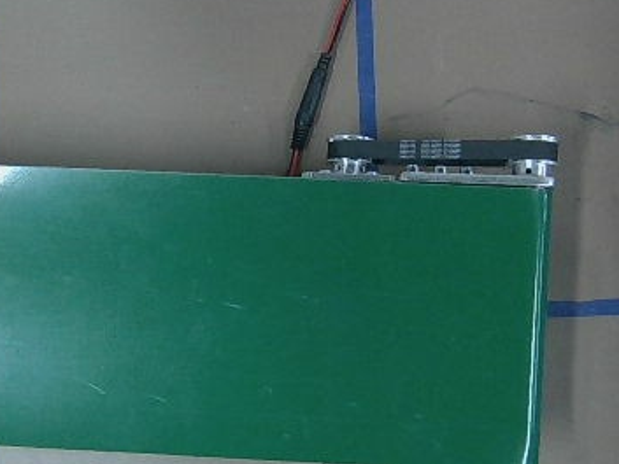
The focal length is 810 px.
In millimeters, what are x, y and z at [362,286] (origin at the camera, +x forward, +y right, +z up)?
(430, 28, -29)

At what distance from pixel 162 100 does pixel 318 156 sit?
10.2 centimetres

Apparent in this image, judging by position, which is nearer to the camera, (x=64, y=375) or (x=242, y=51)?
(x=64, y=375)

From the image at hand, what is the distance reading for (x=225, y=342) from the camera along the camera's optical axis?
0.43 metres

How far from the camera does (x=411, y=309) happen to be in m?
0.43

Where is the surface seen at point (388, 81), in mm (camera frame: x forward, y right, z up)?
(504, 48, 92)

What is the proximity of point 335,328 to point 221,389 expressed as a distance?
6.9cm

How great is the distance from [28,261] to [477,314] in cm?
24.2

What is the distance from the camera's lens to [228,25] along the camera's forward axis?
1.663 ft

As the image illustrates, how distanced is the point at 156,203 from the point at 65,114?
11.5 centimetres

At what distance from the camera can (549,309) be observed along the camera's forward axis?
0.49 metres

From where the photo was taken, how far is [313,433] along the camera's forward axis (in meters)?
0.43

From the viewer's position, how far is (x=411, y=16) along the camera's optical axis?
50.5 centimetres

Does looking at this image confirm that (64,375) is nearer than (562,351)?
Yes

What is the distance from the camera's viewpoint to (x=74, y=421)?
42.9 cm

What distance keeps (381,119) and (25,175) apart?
211 mm

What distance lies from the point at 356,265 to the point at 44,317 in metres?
0.17

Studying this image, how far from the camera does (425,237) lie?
16.93 inches

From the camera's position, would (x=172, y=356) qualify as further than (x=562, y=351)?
No

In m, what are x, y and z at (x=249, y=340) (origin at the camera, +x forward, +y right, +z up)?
(0.430, -0.032, -0.058)

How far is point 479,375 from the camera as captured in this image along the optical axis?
426mm
